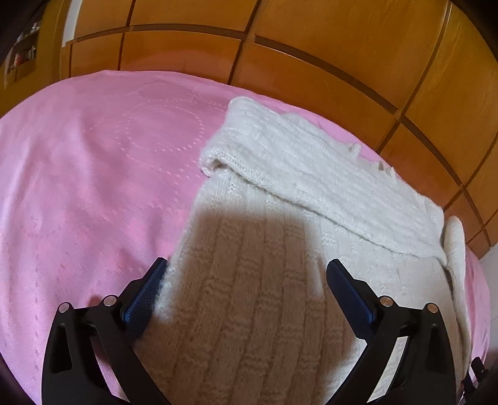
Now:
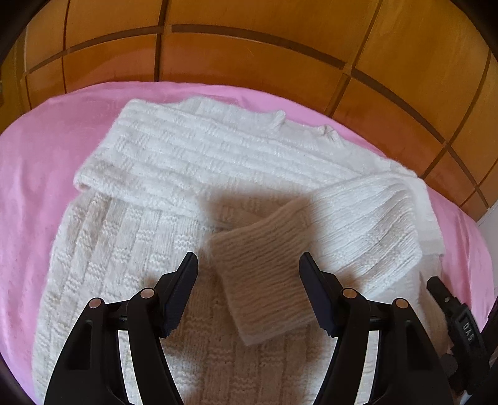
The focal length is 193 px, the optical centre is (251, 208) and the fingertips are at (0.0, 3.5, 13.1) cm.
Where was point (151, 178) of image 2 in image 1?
[298, 176]
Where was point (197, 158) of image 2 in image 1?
[323, 170]
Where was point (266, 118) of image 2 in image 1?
[345, 147]
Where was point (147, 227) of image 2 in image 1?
[294, 221]
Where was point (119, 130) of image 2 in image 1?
[250, 120]
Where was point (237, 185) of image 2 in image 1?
[355, 200]
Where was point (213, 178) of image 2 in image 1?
[339, 190]
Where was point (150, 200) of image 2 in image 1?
[303, 196]
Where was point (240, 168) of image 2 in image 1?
[351, 186]
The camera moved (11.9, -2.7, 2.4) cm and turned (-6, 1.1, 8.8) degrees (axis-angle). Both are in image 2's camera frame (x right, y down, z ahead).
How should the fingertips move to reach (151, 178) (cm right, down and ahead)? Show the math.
Same point in image 1: (298, 176)
Lens distortion: too large to triangulate
Depth by eye ≈ 15.0 cm
Right of the camera ≈ -8.7 cm
Down from the camera ≈ -2.5 cm
Offset = (right, down, depth) - fingertips = (-8.7, -2.5, 15.0) - (0.0, 3.5, 13.1) = (-8.7, -6.0, 1.9) cm
Between the fingers? no
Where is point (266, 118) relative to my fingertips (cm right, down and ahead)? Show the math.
Same point in image 1: (345, 147)
Lens distortion: too large to triangulate
Depth by eye ≈ 25.8 cm
Right of the camera ≈ 2.3 cm
Down from the camera ≈ -13.0 cm
Offset = (right, down, depth) - fingertips = (2.3, -13.0, 25.8) - (0.0, 3.5, 13.1) = (2.3, -16.5, 12.7) cm
Between the fingers? no
